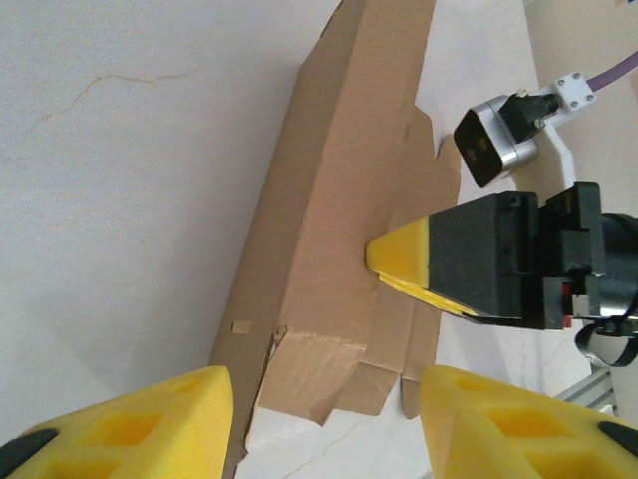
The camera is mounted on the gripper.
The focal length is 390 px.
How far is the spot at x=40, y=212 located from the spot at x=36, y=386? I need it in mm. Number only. 115
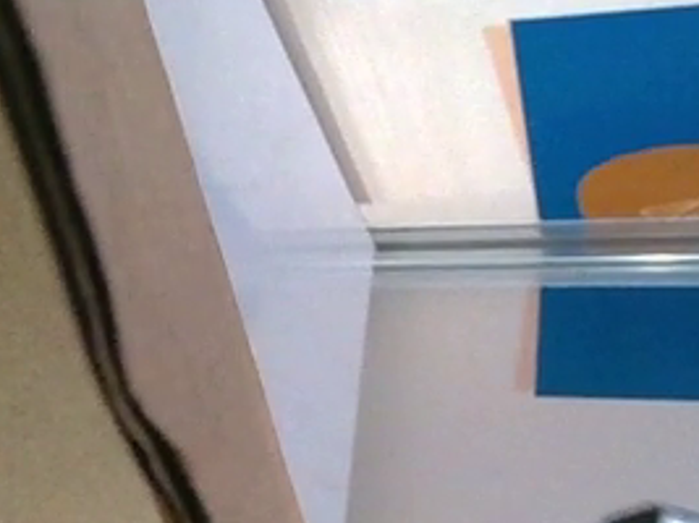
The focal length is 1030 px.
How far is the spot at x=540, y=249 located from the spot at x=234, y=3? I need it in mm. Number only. 400
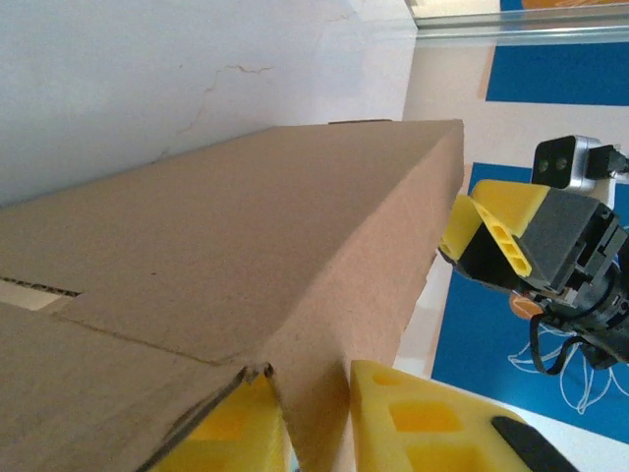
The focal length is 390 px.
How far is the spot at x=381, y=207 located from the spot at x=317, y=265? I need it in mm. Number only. 40
